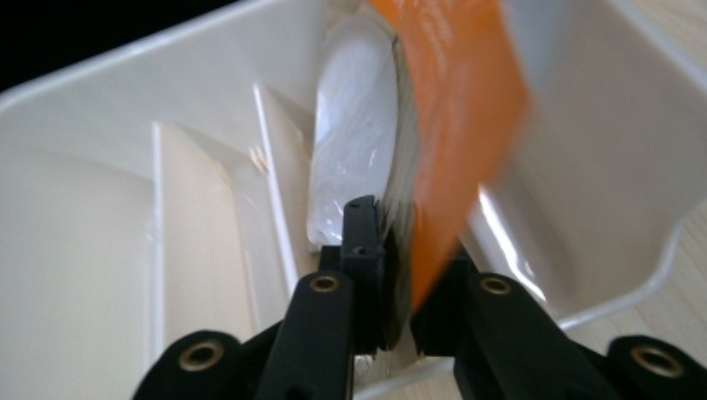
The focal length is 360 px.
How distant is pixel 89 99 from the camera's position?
155 millimetres

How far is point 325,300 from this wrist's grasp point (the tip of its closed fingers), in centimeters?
5.0

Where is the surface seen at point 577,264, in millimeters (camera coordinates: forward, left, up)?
(156, -98, -28)

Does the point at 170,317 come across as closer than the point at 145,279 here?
Yes

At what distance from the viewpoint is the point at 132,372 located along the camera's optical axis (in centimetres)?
16.8

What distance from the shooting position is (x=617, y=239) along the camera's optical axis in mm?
131

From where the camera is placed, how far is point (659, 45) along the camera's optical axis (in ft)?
0.312

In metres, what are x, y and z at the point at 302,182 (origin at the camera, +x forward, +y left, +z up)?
(0.168, 0.023, 0.008)

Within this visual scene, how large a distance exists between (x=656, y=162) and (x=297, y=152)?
0.453ft

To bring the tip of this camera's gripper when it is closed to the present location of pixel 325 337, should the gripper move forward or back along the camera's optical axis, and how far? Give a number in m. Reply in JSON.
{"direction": "back", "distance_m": 0.055}

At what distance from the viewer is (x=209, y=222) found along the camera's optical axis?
176 millimetres

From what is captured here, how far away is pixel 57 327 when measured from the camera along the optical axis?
0.482 feet

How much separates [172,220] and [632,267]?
0.170 m

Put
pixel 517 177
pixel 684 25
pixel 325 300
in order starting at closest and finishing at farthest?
1. pixel 325 300
2. pixel 517 177
3. pixel 684 25

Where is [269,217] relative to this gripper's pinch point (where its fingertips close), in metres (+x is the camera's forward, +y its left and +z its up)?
(0.091, 0.056, -0.003)

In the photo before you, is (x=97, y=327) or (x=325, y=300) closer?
(x=325, y=300)

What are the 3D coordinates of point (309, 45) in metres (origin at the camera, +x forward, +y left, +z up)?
(0.161, 0.019, 0.068)

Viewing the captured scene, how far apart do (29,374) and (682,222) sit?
22.2 cm

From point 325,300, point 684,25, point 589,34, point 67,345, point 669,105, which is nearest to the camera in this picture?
point 325,300

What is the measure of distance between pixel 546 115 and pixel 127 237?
0.716 feet

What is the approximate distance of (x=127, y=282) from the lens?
7.37 inches

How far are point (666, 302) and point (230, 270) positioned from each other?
19.3cm

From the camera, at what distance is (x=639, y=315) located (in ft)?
0.486

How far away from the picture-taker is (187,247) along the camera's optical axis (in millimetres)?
151

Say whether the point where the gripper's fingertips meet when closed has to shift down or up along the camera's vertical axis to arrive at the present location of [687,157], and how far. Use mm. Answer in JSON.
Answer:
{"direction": "up", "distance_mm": 18}

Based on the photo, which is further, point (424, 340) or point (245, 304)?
point (245, 304)

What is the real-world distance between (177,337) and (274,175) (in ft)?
0.216
